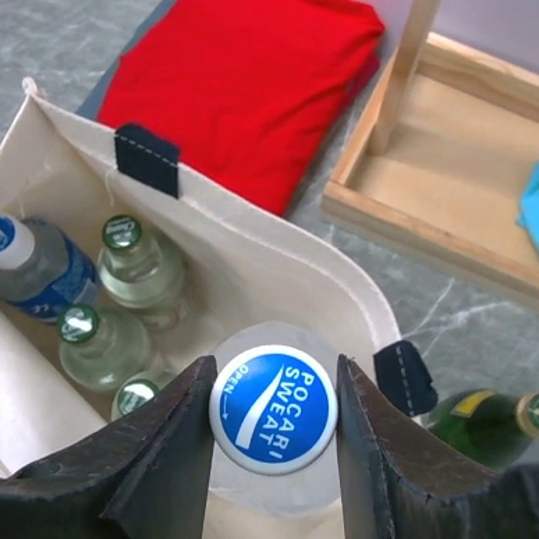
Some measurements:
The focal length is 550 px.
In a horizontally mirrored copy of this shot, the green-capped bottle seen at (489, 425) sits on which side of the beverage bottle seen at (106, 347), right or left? left
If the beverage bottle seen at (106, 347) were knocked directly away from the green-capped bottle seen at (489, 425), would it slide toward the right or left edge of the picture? left
